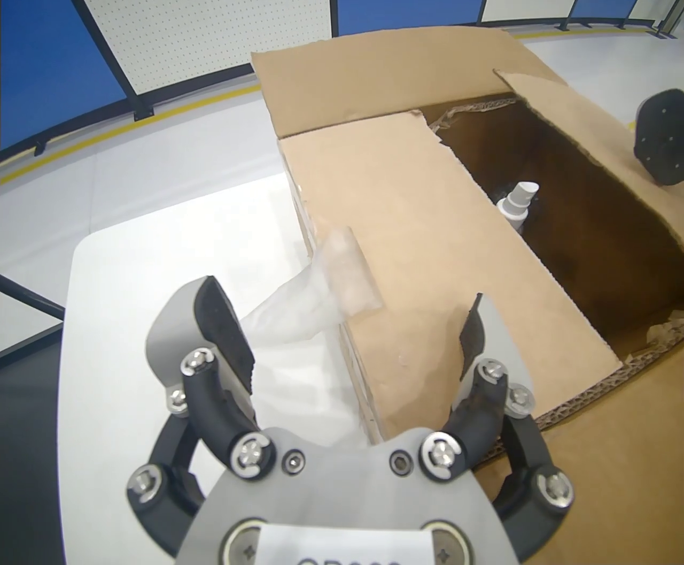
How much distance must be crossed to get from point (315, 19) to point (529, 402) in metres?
2.579

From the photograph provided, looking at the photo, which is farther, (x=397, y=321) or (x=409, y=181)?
(x=409, y=181)

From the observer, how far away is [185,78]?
5.503 feet

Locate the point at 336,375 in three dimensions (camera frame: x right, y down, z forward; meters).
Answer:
(-0.012, 0.096, 0.265)

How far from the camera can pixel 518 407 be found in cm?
7.6

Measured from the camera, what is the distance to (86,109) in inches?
60.27

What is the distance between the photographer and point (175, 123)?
1628 mm

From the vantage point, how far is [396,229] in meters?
0.153

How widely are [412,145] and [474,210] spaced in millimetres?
71

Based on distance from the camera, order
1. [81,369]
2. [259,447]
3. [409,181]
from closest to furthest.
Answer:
[259,447] < [409,181] < [81,369]

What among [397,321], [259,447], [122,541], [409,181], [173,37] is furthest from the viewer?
[173,37]

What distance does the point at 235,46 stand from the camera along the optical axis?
166.5 centimetres

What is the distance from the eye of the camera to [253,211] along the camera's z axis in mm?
377

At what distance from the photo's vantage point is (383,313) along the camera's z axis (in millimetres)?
128

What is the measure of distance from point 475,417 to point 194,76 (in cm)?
247.7

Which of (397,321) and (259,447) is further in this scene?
(397,321)

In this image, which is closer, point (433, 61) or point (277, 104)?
point (277, 104)

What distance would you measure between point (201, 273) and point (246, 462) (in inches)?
12.84

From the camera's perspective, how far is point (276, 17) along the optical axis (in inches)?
64.15

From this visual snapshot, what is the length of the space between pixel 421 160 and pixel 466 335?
0.429 feet

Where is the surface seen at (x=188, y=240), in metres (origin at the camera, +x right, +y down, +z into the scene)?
(-0.226, -0.061, 0.354)

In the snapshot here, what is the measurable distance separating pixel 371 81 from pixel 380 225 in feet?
0.533

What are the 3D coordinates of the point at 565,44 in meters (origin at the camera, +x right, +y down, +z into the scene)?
(2.283, -2.515, 2.344)
